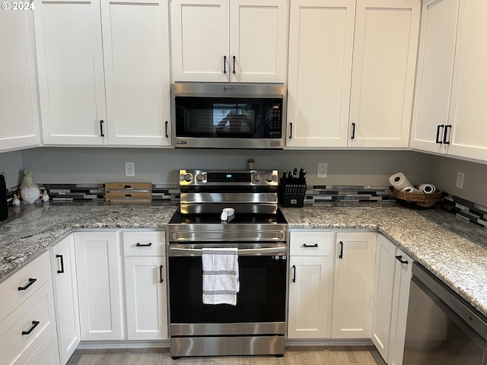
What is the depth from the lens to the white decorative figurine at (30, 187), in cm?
260.4
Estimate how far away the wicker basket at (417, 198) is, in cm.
252.5
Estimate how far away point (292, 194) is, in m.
2.598
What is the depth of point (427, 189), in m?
2.553
